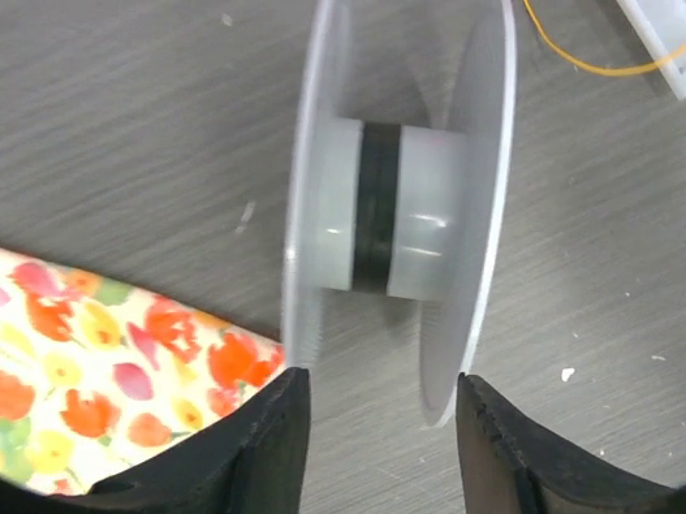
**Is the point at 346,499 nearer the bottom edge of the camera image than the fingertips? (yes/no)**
Yes

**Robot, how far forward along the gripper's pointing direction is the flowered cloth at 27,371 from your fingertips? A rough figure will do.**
Approx. 12 cm

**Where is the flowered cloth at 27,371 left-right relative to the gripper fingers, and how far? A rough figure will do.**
23 cm to the left

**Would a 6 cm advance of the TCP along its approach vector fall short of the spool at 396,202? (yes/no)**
Yes

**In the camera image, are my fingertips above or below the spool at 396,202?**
Below

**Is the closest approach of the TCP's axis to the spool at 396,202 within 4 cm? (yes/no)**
Yes

